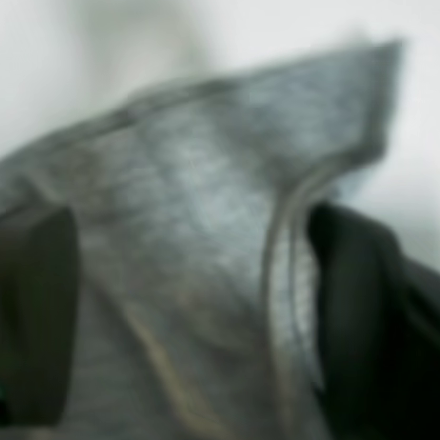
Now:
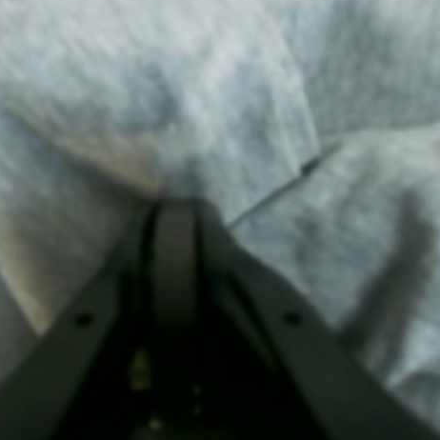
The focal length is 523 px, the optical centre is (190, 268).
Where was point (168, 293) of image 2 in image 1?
moved
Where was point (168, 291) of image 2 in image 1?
moved
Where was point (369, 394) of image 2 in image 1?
on the gripper
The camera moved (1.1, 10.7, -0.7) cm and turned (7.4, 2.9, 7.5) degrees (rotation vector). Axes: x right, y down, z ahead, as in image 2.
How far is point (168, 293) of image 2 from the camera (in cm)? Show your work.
Match in image 1: it moved, so can't triangulate
Depth by eye ≈ 9.3 cm
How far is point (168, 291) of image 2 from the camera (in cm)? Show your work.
Match in image 1: it moved, so can't triangulate
Depth by eye ≈ 9.3 cm
